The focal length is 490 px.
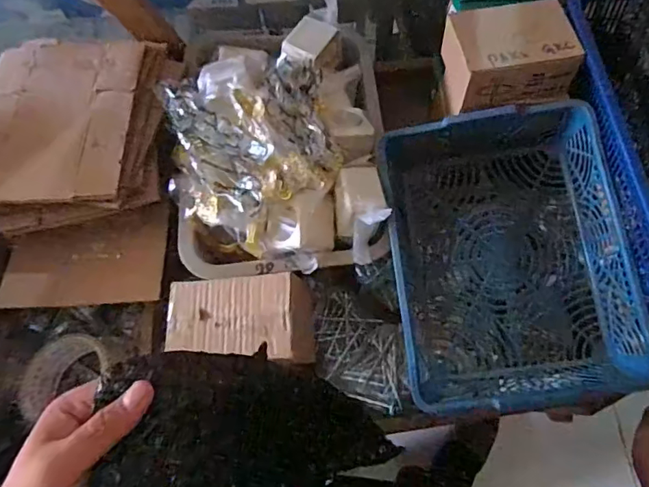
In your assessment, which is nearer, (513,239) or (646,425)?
(646,425)

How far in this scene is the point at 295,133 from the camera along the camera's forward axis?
0.536 meters

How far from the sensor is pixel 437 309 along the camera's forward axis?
0.551 metres

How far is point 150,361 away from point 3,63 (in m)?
0.469

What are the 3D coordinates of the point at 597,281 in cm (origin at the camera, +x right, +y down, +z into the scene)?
(29.4, 4.0, 50.6)

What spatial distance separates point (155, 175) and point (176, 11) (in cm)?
20.1

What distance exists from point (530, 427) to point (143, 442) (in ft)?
3.102

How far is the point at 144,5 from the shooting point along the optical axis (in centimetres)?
57.2

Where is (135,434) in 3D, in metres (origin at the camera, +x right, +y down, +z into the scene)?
(-0.097, 0.098, 0.281)

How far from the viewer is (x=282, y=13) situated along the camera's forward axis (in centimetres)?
63.8

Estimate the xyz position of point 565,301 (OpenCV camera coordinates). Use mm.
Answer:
(266, 63, 525)

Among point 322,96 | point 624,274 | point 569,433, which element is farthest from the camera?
point 569,433

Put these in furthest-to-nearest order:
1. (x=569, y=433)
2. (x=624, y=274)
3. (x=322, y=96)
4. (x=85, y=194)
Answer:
(x=569, y=433)
(x=322, y=96)
(x=85, y=194)
(x=624, y=274)

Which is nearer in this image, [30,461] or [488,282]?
[30,461]

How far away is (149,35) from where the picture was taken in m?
0.600

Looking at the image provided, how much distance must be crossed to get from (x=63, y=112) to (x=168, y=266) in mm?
196

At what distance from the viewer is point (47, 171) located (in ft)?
1.707

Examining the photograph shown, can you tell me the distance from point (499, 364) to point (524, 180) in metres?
0.209

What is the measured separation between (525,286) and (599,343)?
0.093 meters

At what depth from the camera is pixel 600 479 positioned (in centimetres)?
88.7

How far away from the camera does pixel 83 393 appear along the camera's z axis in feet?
0.994

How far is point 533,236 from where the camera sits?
542 mm

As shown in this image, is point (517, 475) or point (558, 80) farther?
point (517, 475)
